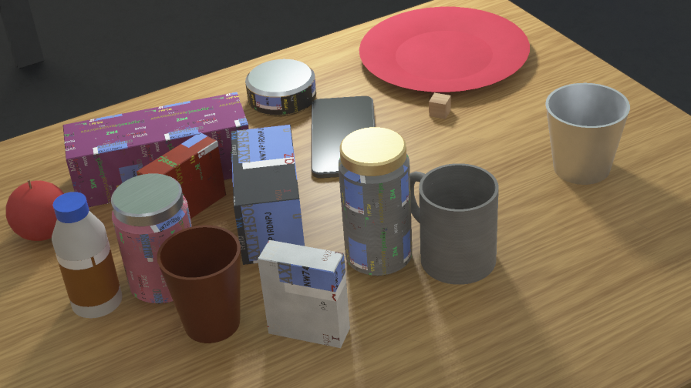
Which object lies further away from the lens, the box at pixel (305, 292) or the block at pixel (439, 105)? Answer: The block.
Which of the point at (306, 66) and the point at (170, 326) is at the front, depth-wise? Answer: The point at (170, 326).
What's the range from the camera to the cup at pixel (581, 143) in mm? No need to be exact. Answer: 1104 mm.
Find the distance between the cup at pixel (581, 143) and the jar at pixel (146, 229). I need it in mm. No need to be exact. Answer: 453 mm.
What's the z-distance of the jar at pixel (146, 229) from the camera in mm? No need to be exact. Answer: 978 mm.
